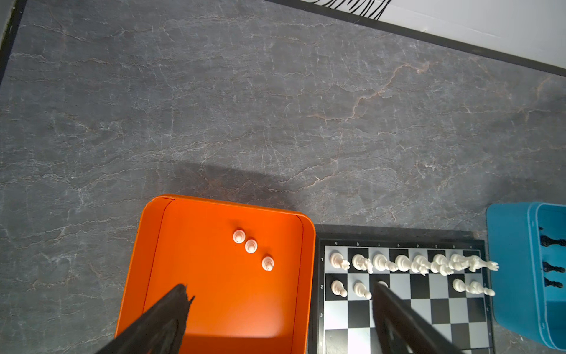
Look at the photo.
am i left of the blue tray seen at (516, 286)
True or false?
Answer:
true
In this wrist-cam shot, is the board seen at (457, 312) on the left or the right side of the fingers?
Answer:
right
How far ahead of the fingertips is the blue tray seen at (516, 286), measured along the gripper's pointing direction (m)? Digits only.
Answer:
0.13
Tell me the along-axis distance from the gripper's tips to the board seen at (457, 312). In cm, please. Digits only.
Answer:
11
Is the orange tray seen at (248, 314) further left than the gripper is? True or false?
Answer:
true
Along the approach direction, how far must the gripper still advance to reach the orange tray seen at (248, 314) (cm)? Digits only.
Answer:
9
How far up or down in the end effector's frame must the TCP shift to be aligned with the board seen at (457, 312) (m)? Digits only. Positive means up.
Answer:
-0.20
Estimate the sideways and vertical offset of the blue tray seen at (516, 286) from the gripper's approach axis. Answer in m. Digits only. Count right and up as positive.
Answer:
0.35, -0.17
